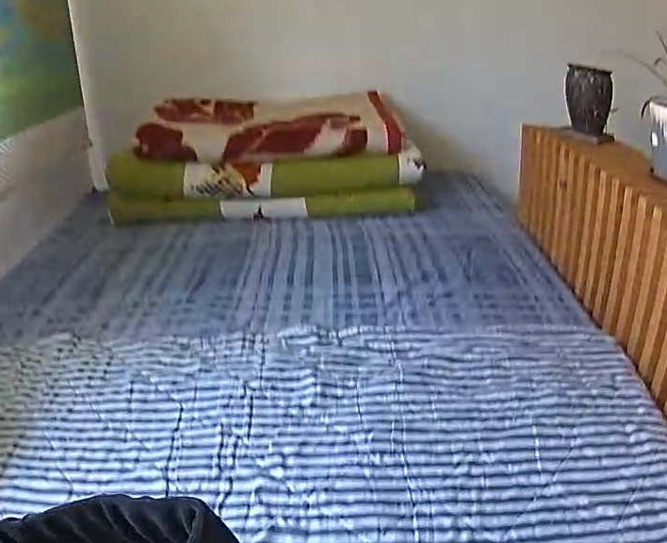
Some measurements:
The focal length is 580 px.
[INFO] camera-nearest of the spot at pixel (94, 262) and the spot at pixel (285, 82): The spot at pixel (94, 262).
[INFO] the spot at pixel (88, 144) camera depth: 6.4 ft.
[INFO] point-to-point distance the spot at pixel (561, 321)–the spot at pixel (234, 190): 3.1 ft.
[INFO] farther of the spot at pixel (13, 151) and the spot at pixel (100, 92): The spot at pixel (100, 92).
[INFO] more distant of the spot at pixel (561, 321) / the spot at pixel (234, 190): The spot at pixel (234, 190).
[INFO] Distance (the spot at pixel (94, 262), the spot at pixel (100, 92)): 2.8 ft.
